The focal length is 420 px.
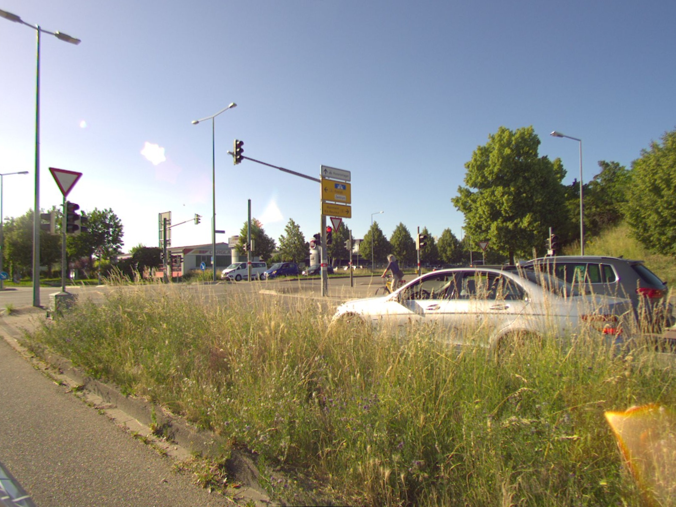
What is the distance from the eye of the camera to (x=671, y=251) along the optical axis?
20050mm

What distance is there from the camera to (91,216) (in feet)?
202

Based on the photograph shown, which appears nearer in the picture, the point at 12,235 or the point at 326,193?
the point at 326,193

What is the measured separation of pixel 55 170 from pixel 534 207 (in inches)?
1269

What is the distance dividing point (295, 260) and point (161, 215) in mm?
27781

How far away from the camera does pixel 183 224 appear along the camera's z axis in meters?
37.9

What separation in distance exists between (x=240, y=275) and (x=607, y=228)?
31.5 metres

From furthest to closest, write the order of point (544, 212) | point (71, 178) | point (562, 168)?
point (562, 168) → point (544, 212) → point (71, 178)

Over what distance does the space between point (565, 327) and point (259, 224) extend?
5736 centimetres

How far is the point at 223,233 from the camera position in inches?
1201

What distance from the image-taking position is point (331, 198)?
19.6m

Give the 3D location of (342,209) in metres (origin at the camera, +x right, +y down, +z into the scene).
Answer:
(0.22, -2.03, 20.13)

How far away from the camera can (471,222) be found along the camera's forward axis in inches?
1489

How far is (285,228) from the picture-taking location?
6666 cm

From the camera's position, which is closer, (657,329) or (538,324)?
(657,329)

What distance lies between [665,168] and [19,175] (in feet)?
134

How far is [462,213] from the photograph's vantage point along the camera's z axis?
129 ft

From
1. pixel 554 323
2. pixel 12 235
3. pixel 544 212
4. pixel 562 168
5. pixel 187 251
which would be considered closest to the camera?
pixel 554 323

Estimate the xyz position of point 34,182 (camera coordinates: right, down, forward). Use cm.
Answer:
(-945, -215, 1271)

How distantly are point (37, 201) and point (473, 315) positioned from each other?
13.4 metres

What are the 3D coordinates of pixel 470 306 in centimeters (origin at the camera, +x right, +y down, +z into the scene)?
(176, 69, 568)

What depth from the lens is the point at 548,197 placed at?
35.0 m

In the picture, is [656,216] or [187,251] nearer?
[656,216]
